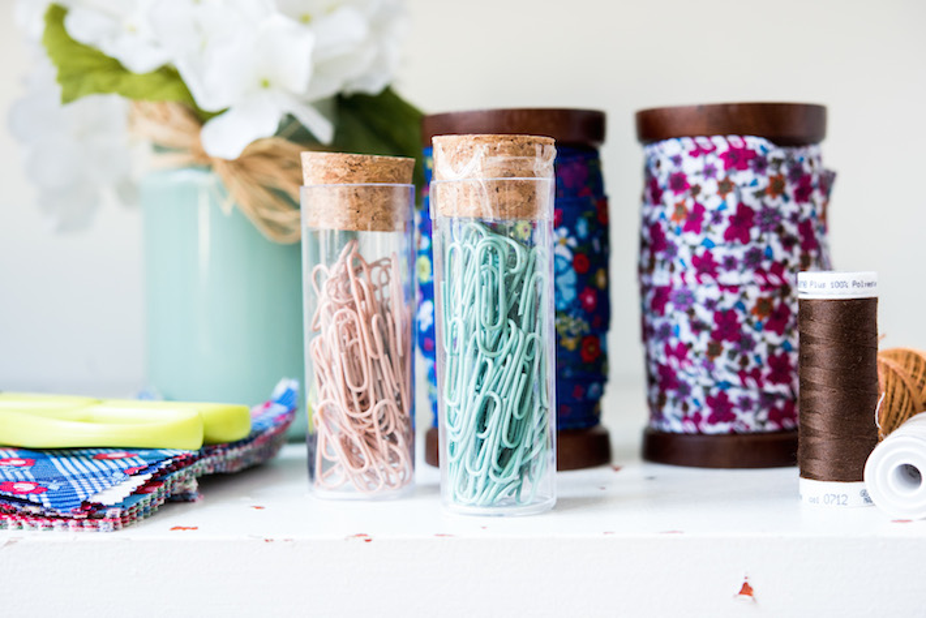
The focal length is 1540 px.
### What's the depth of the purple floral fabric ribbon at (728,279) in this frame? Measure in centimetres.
about 46.2 centimetres

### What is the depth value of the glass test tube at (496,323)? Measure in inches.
about 16.0 inches

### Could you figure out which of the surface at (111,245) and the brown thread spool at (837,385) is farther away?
the surface at (111,245)

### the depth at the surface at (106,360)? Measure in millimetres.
about 698 millimetres

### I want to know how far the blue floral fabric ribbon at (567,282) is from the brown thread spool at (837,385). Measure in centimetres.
about 9.7 centimetres

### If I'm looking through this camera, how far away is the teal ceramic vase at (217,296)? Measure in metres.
about 0.523 metres

